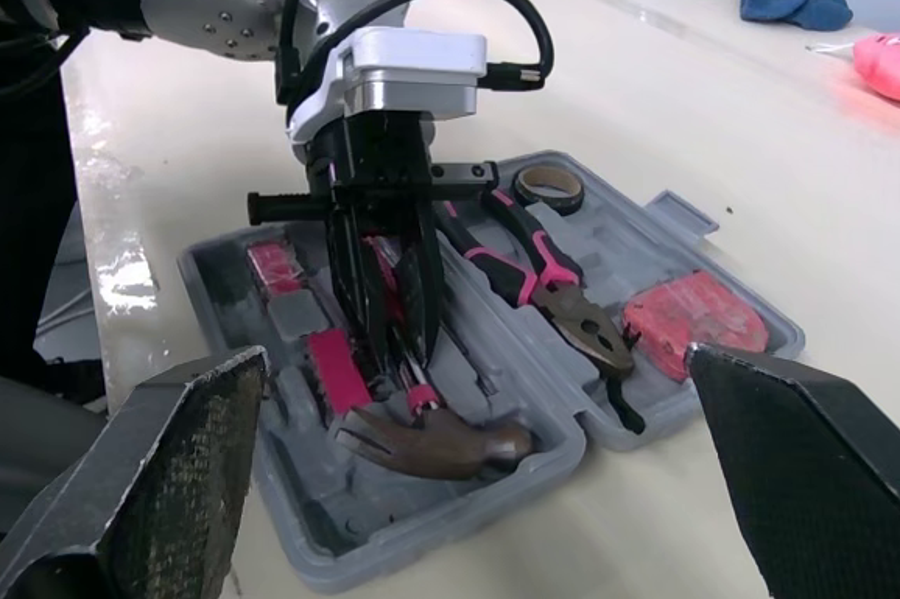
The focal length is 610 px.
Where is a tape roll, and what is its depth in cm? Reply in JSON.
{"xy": [553, 184], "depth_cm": 36.7}
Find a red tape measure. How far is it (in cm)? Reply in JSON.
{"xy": [693, 315], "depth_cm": 28.2}
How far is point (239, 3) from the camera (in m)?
0.275
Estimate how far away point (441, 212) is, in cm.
33.7
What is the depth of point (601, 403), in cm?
25.4
